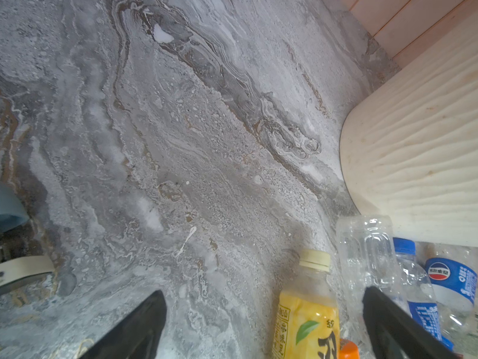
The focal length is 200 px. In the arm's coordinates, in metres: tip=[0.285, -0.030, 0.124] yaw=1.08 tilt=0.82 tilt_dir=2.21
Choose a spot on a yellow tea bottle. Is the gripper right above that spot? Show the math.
Yellow tea bottle: pixel (306, 334)
Spot straight below the gripper: (212, 271)
Error right in the image ≈ 0.070 m
Error up in the image ≈ -0.044 m
Image right, in the arm's axes = (cos(yaw), sin(yaw)) = (cos(1.08), sin(1.08)) = (0.471, 0.882)
Image up, in the arm's axes = (-sin(yaw), cos(yaw)) = (-0.882, 0.471)
Move = error right × image right + error up × image up = 0.070 × (0.471, 0.882) + (-0.044) × (-0.882, 0.471) = (0.072, 0.041) m
New position = tip + move = (0.285, -0.030) + (0.072, 0.041) = (0.357, 0.011) m
Length of the move = √(0.072² + 0.041²) = 0.083 m
Lined up (within 0.02 m)? 0.083 ≥ 0.02, so no
